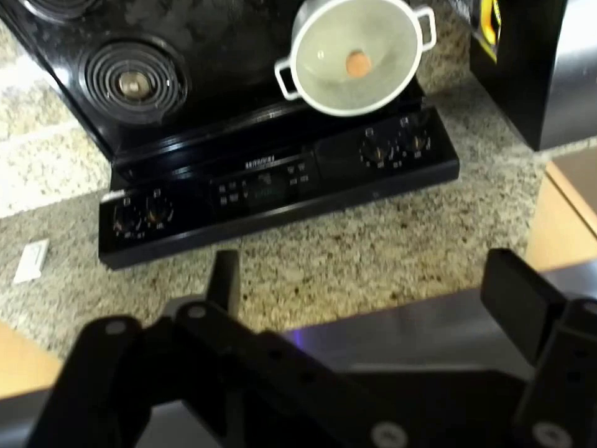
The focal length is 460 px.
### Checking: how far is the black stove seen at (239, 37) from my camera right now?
92.2 cm

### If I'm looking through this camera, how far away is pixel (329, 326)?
31.7 cm

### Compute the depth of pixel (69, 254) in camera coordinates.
108.6 cm

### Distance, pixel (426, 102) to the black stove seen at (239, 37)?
40.9 cm

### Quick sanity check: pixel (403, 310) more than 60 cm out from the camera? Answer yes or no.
No

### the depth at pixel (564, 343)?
9.9 cm

